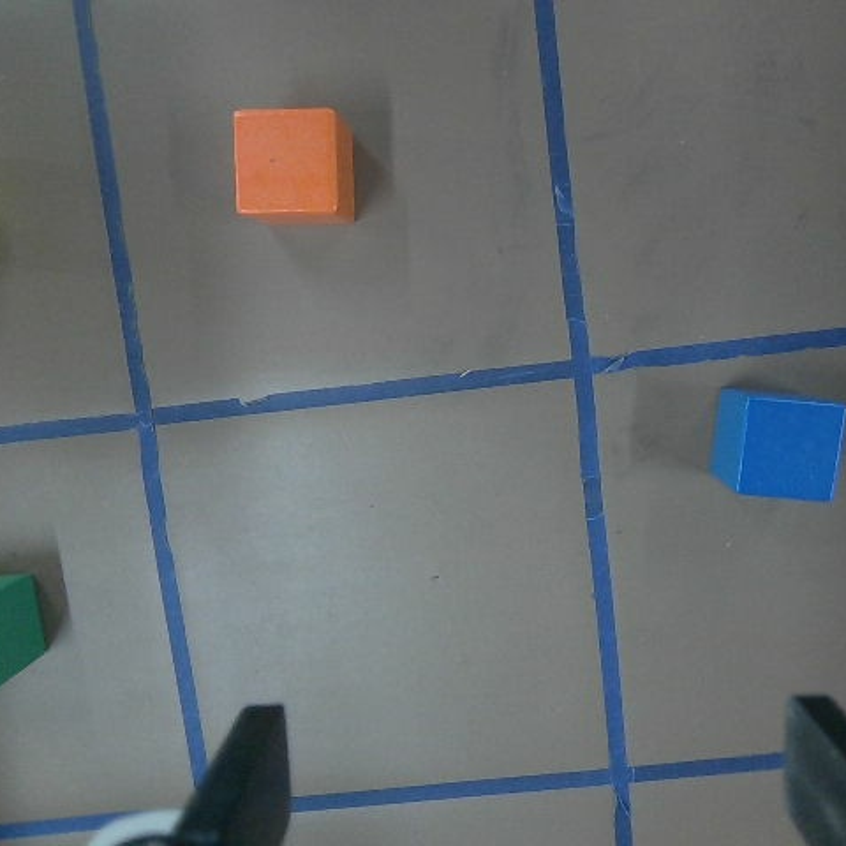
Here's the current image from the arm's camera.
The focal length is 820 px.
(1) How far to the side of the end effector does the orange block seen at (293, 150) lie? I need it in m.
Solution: left 0.097 m
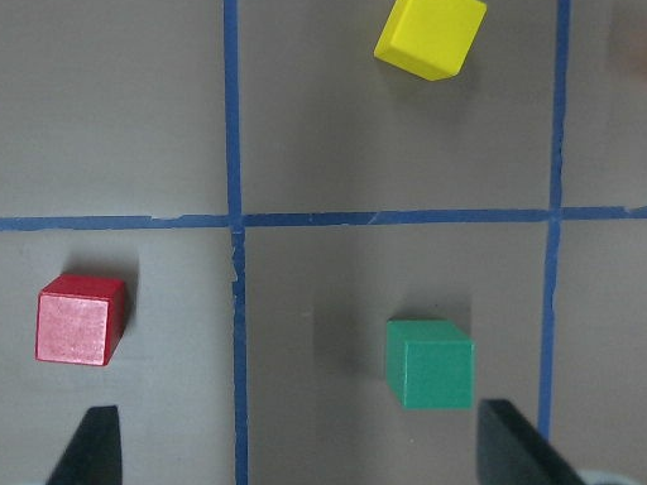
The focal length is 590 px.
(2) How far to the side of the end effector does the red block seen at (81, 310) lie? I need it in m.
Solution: left 0.125 m
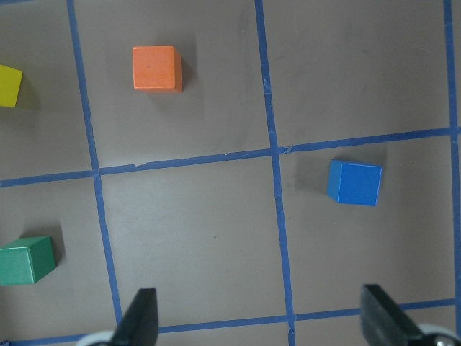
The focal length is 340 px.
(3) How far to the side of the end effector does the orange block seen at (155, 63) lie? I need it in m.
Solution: left 0.101 m
